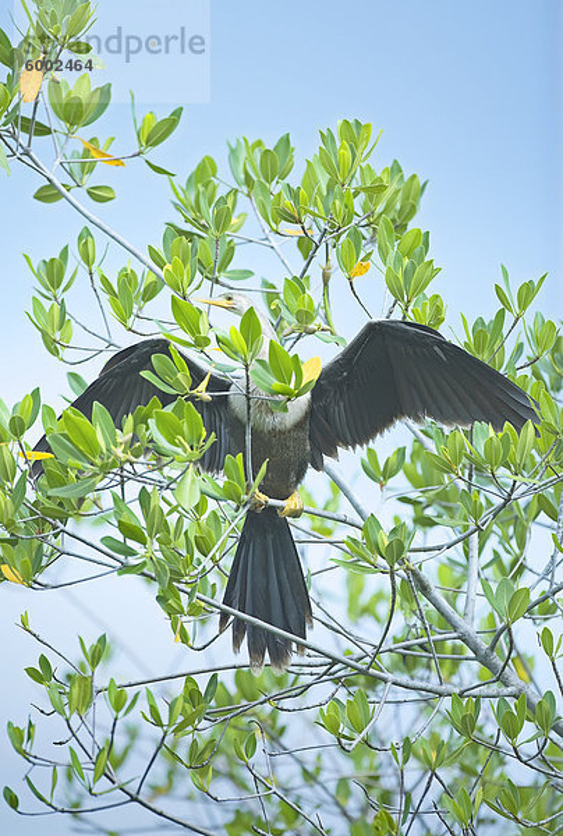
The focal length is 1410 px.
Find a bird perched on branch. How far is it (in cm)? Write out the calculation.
Pixel: (308, 439)
Edges: (36, 447), (463, 351)
Apparent size = sqrt((463 - 36)^2 + (447 - 351)^2) = 438 px
Actual size ≈ 85.0 cm
Depth = focal length * actual size / apparent size = 1410 * 85.0 / 438 = 273.6 cm
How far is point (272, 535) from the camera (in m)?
2.80
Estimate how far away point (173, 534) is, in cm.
228.7
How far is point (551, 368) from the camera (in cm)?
301.0
